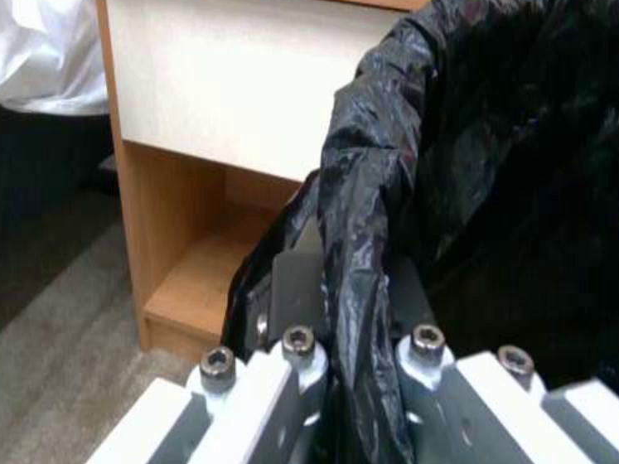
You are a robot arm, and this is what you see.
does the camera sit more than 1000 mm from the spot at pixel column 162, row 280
no
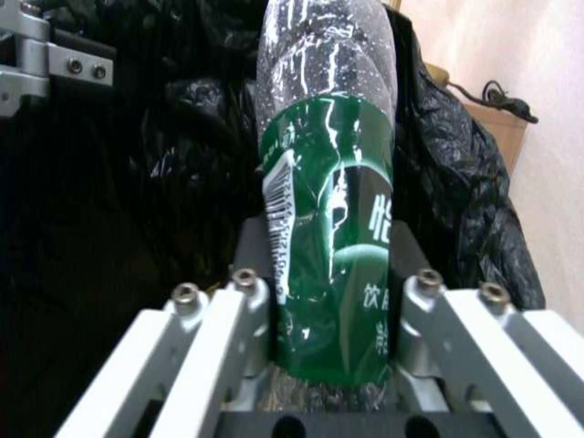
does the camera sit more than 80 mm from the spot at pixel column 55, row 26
yes
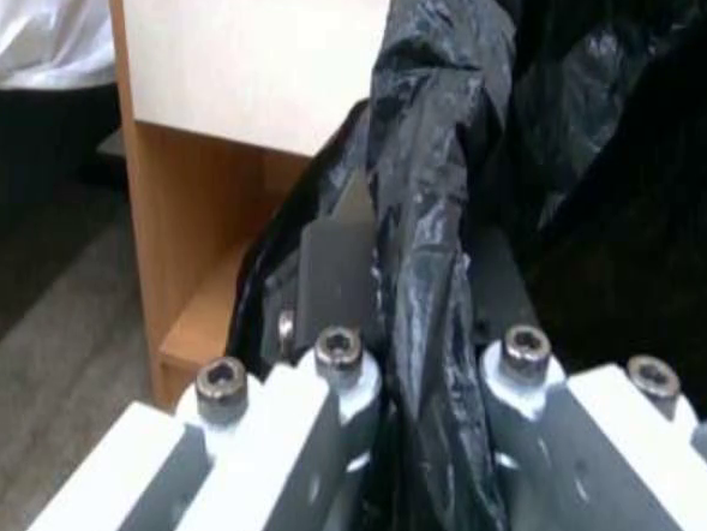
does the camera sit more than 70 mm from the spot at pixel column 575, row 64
yes
